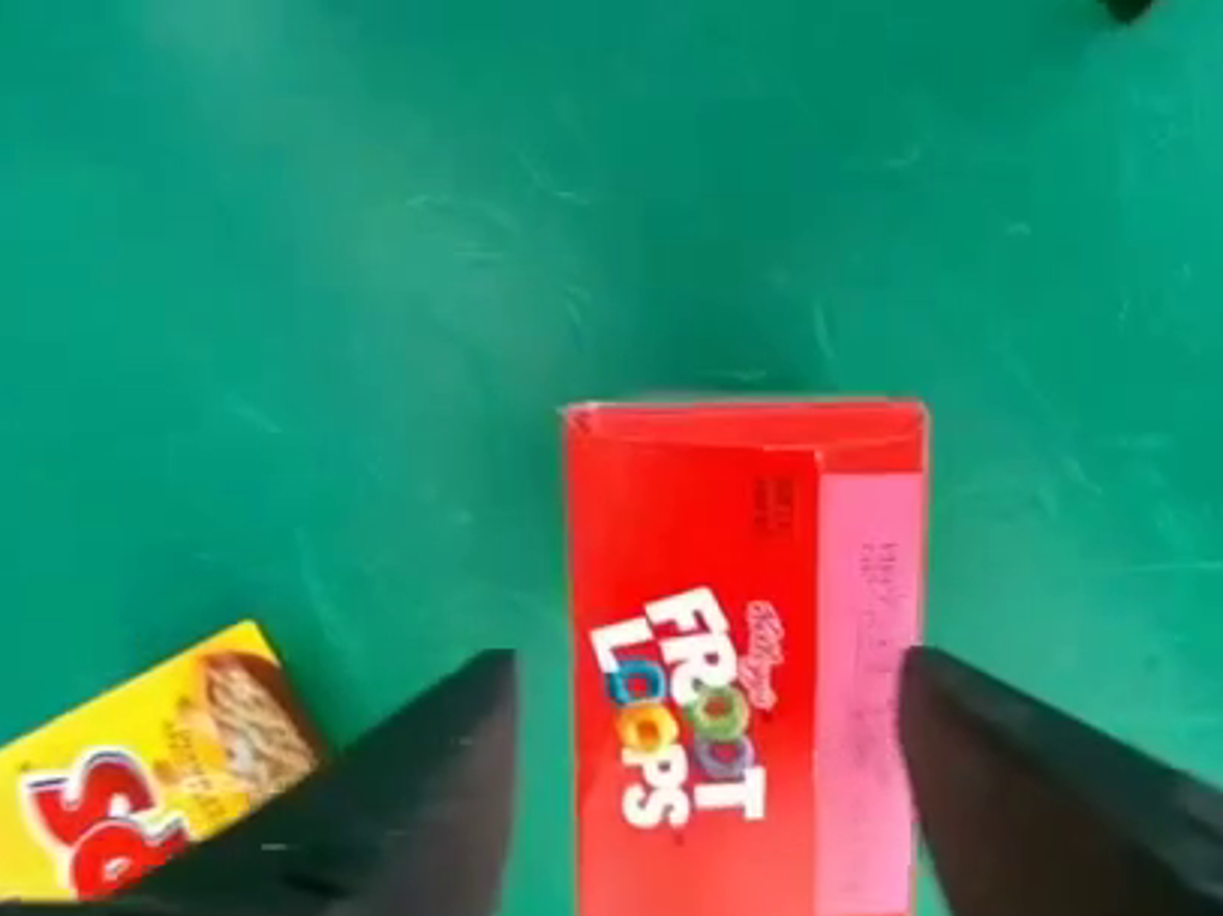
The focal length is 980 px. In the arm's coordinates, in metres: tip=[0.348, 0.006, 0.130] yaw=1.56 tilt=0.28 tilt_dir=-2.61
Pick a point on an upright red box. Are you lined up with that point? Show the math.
Upright red box: at (743, 677)
Spot straight below the gripper: (737, 683)
Error right in the picture ~ 0.001 m
Error up in the picture ~ 0.000 m
Picture right, in the arm's axes = (cos(yaw), sin(yaw)) = (cos(1.56), sin(1.56)) = (0.011, 1.000)
Picture up, in the arm's axes = (-sin(yaw), cos(yaw)) = (-1.000, 0.011)
Move = error right * picture right + error up * picture up = 0.001 * (0.011, 1.000) + 0.000 * (-1.000, 0.011) = (0.000, 0.001) m
Target = tip + move = (0.348, 0.006) + (0.000, 0.001) = (0.348, 0.007) m
Distance to move = sqrt(0.000**2 + 0.001**2) = 0.001 m
Lined up (within 0.02 m)? 0.001 < 0.02, so yes
